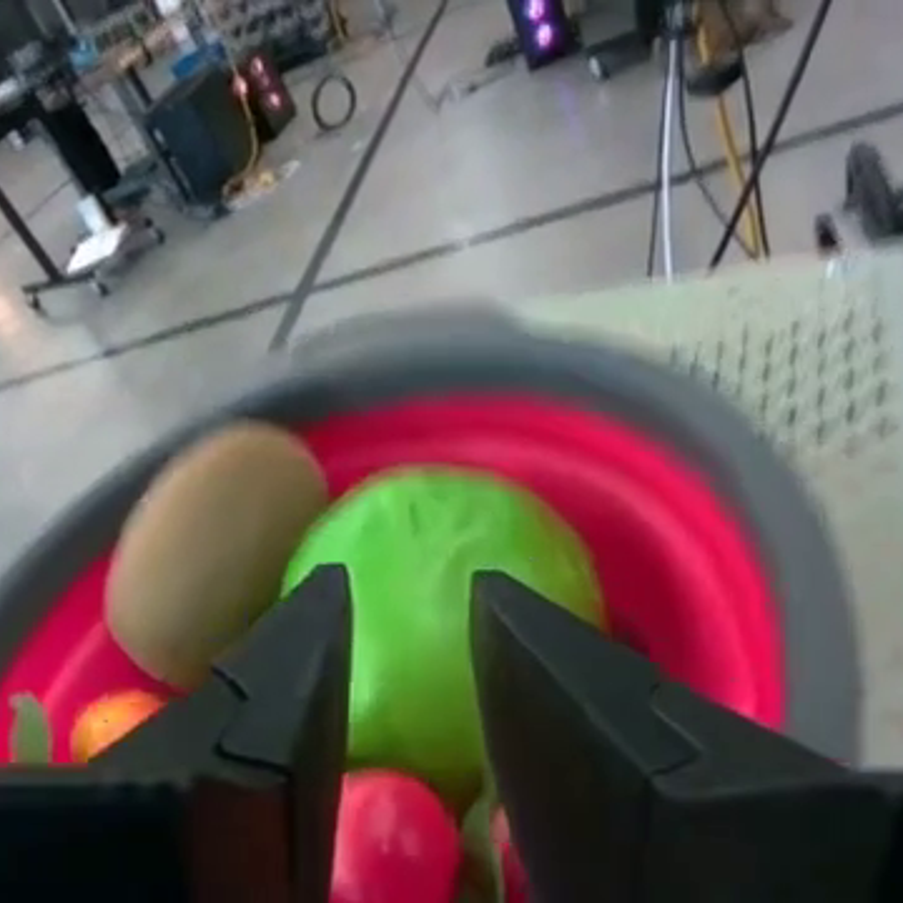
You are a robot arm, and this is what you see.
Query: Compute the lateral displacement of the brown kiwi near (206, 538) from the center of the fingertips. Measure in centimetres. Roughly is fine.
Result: Best guess: 4 centimetres to the left.
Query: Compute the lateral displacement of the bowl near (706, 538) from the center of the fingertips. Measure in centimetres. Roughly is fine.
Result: Best guess: 6 centimetres to the right.
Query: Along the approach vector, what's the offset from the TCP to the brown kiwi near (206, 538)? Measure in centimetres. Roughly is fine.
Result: About 8 centimetres.
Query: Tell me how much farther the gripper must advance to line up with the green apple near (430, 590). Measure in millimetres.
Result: Approx. 44 millimetres.
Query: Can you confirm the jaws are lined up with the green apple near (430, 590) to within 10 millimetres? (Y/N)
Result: N.
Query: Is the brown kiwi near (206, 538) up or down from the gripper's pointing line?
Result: You'd move down.
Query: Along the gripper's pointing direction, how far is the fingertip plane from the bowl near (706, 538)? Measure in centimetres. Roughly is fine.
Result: 5 centimetres forward.
